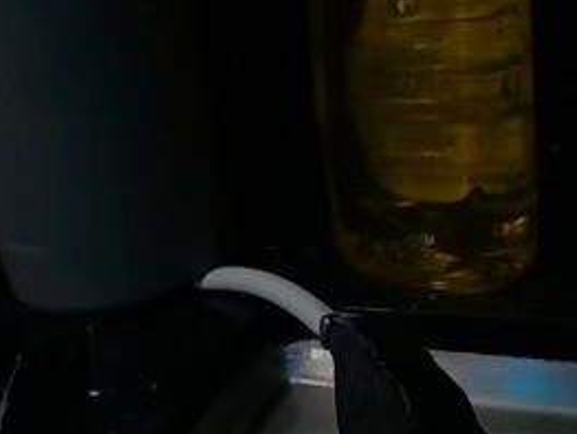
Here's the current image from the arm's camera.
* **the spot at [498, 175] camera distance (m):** 0.34
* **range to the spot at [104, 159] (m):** 0.35
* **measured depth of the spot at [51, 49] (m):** 0.33
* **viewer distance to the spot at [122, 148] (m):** 0.35
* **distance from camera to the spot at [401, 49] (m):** 0.34
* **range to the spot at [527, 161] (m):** 0.34
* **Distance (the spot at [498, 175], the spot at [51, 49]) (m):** 0.17
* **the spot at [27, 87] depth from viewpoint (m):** 0.33
